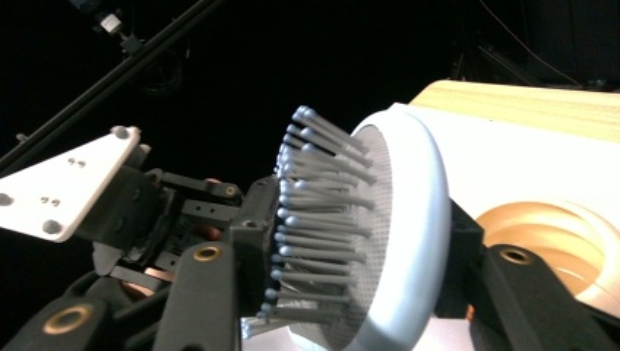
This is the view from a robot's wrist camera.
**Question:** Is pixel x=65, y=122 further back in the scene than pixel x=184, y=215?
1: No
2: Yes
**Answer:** 2

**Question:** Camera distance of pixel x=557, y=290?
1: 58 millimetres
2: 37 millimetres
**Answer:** 1

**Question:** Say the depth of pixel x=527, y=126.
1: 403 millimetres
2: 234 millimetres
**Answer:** 1

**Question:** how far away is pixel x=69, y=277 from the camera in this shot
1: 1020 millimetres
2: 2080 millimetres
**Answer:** 1

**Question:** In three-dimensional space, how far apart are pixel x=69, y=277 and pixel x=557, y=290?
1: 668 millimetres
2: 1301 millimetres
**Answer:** 2

